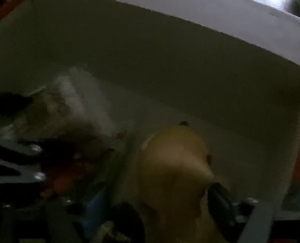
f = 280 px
(1) please estimate depth for the box at (165, 55)
Measure in millimeters. Leave out the unit.
Solution: 225
(2) please estimate depth for point (162, 56)
Measure in millimeters. Leave out the unit.
Solution: 227
(3) please estimate depth for point (271, 40)
Measure in millimeters. Leave out the unit.
Solution: 325
(4) please estimate depth for point (206, 56)
Measure in millimeters. Leave out the unit.
Solution: 204
(5) please estimate depth for point (276, 126)
Measure in millimeters. Leave out the unit.
Solution: 208
(6) please estimate depth for point (221, 56)
Measure in millimeters. Leave out the unit.
Solution: 197
(7) How far does the camera sit from point (168, 52)? Measure in millimeters. Leave out the unit.
Solution: 221
(8) Tell me the distance from the viewpoint to point (241, 88). Measure in millimeters. Leave out the unit.
Solution: 206
